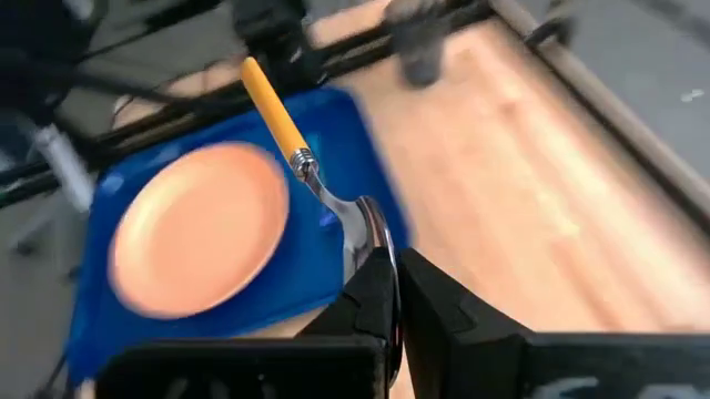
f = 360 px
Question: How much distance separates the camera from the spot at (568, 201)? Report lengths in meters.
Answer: Somewhere near 0.43 meters.

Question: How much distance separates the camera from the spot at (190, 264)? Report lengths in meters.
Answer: Somewhere near 0.48 meters.

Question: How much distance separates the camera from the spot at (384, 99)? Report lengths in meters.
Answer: Somewhere near 0.58 meters.

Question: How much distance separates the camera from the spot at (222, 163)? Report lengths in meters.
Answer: Somewhere near 0.55 meters.

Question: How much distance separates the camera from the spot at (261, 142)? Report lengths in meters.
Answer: Somewhere near 0.58 meters.

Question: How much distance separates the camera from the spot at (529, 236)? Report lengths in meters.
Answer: Somewhere near 0.42 meters.

